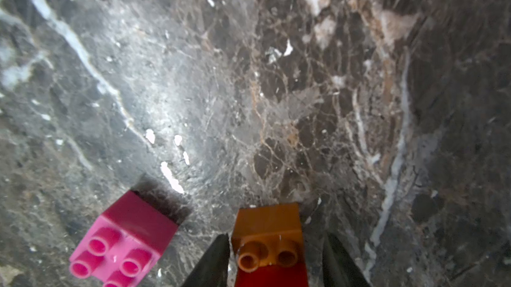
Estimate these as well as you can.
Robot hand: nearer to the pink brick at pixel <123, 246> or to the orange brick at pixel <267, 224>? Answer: the orange brick
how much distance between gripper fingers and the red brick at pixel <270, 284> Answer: 0.6in
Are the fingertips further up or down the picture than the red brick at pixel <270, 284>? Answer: up
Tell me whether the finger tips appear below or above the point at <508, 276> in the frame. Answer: above
